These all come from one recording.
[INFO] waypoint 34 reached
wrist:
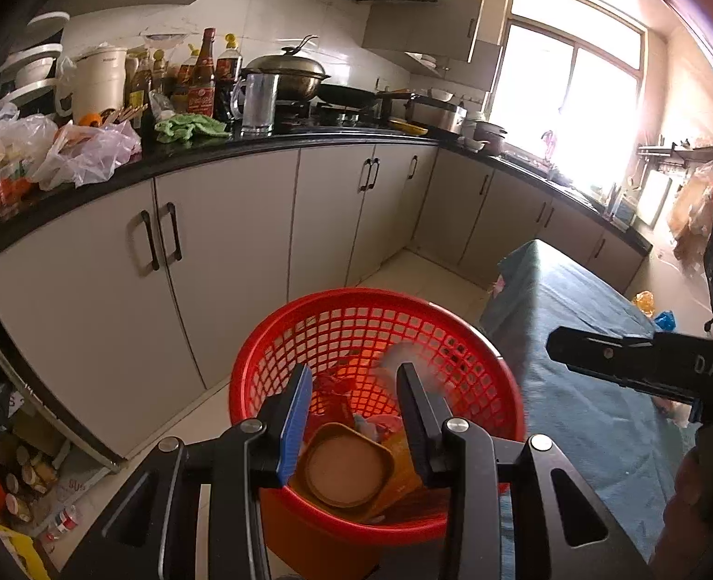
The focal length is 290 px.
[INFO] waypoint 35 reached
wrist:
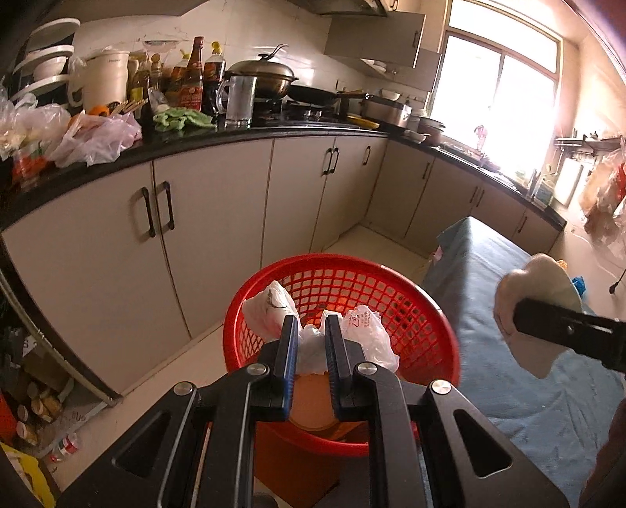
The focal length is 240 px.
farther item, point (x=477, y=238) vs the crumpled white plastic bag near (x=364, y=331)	point (x=477, y=238)
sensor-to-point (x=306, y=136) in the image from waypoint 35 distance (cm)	80.2
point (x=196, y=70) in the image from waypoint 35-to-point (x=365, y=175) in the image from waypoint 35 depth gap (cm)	98.2
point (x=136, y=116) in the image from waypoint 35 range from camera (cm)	46.8
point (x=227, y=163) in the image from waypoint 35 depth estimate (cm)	58.9
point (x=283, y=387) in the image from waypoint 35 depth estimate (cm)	7.3
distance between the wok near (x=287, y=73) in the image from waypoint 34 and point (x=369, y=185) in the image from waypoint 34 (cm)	54.0
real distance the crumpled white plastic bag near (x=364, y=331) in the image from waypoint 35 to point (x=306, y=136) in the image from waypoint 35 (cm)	83.6
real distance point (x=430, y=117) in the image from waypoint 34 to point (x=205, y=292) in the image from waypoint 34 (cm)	153.8
